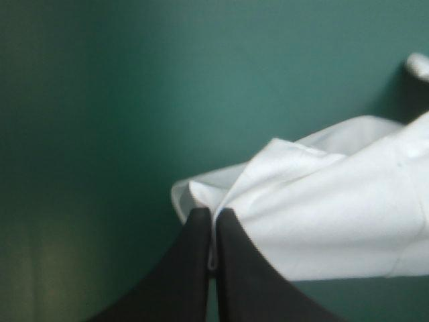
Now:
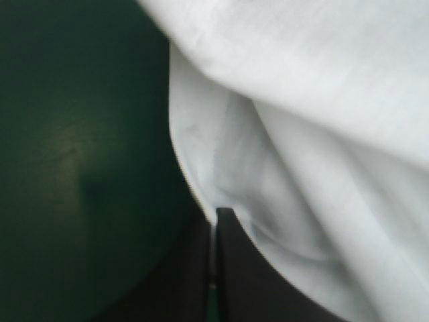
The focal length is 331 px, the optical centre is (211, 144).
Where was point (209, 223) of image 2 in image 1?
on the gripper
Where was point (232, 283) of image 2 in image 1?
on the gripper
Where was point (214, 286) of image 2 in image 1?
on the gripper
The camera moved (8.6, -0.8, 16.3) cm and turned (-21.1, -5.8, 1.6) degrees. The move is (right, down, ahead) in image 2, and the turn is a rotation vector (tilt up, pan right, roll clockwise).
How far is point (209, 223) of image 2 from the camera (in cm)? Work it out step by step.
Match in image 1: it moves with the camera, so can't triangulate
Depth ≈ 10.3 cm
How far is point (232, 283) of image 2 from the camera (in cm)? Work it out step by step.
Match in image 1: it moves with the camera, so can't triangulate
Depth ≈ 7.2 cm
